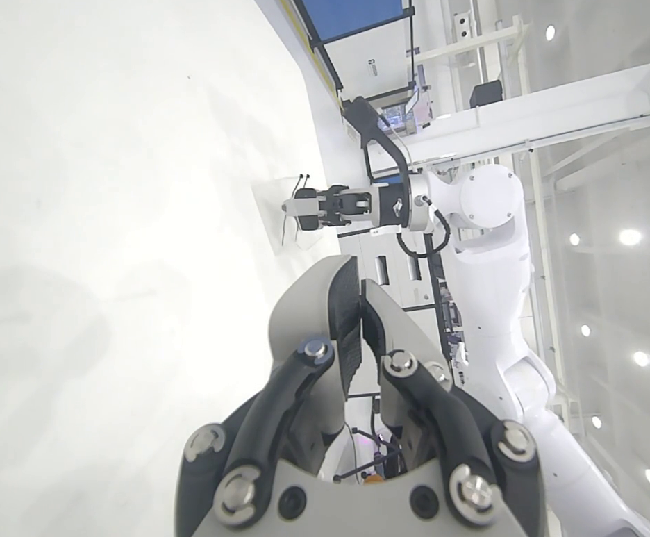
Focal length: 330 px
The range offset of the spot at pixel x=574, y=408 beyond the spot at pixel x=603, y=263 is 2.7 feet.
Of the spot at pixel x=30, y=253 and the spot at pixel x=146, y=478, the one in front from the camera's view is the spot at pixel x=30, y=253.
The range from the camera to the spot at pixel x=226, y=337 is 1.0 feet.
